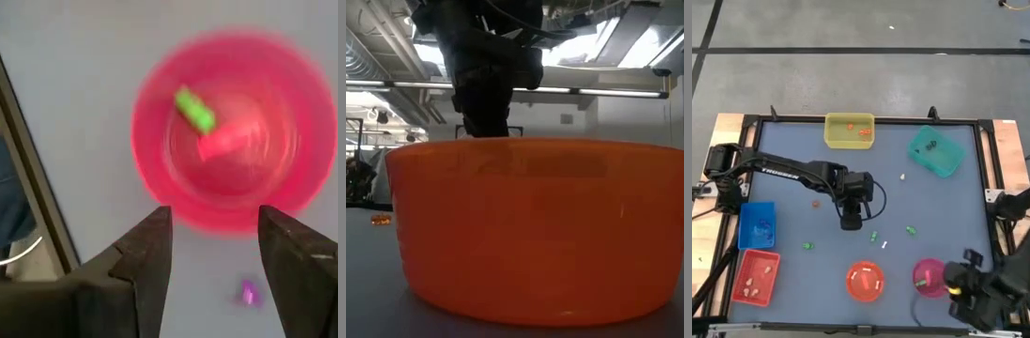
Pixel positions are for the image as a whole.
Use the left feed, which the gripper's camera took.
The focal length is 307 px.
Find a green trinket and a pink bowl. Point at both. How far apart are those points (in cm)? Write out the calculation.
Green trinket: pixel (194, 109), depth ≈ 20.3 cm
Pink bowl: pixel (233, 131), depth ≈ 21.5 cm
Offset in the image plane ≈ 3.0 cm
Depth offset = 21.5 - 20.3 = 1.2 cm
Straight-line distance = √(offset in the image plane² + depth offset²) = √(3.0² + 1.2²) = 3.2 cm
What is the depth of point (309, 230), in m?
0.08
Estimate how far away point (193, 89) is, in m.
0.21
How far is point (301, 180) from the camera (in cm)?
18.8
